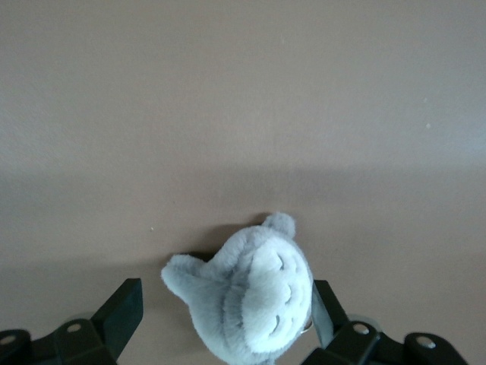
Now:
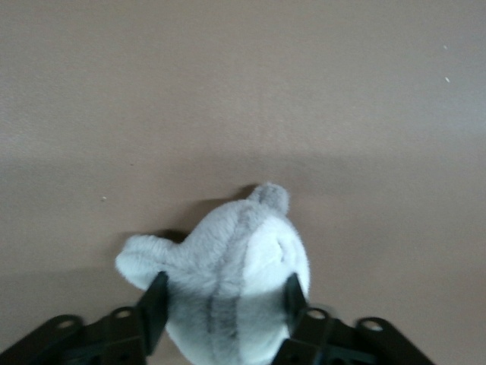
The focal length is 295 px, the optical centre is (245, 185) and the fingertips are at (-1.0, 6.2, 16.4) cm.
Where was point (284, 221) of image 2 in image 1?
[286, 241]
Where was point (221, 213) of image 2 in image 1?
[236, 236]
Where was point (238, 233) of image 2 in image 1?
[246, 249]
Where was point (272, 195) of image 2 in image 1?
[279, 221]
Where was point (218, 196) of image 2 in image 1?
[237, 222]
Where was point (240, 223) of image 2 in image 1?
[248, 242]
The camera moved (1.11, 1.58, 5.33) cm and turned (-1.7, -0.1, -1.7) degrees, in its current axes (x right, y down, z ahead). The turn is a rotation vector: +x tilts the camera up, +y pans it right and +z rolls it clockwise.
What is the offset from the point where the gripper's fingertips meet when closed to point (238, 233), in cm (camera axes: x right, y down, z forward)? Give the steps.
In image 1: (246, 249)
Lens distortion: small
With the camera's turn undone = (246, 249) rotated by (1.7, 0.1, 1.7) degrees = (245, 240)
Shift in x = 245 − 238 = 7 px, too small to triangulate
Depth by eye ≈ 14.7 cm
Right of the camera = (x − centre x) × depth / focal length = (238 − 245) × 14.7 / 295 = -0.3 cm
Down from the camera = (y − centre y) × depth / focal length = (233 − 185) × 14.7 / 295 = 2.4 cm
From the fingertips = (right, down, depth) − fingertips = (-0.3, 2.4, 14.7) − (-1.0, 6.2, 16.4) = (0.7, -3.8, -1.7) cm
Between the fingers? no
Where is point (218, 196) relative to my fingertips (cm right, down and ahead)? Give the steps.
In image 1: (237, 222)
Lens distortion: small
With the camera's turn undone = (237, 222) rotated by (1.7, 0.1, 1.7) degrees = (237, 213)
Shift in x = 237 − 218 = 19 px
Pixels from centre = 237 − 245 = -8 px
Depth = (focal length × move right − pixels from centre × move ahead) / shift = (295 × 1.11 − (-8) × 5.33) / 19 = (327.45 − (-42.64)) / 19 = 370.09 / 19 = 19.5 cm
Right of the camera = (x − centre x) × depth / focal length = (218 − 245) × 19.5 / 295 = -1.8 cm
Down from the camera = (y − centre y) × depth / focal length = (196 − 185) × 19.5 / 295 = 0.7 cm
From the fingertips = (right, down, depth) − fingertips = (-1.8, 0.7, 19.5) − (-1.0, 6.2, 16.4) = (-0.8, -5.5, 3.1) cm
Between the fingers? no
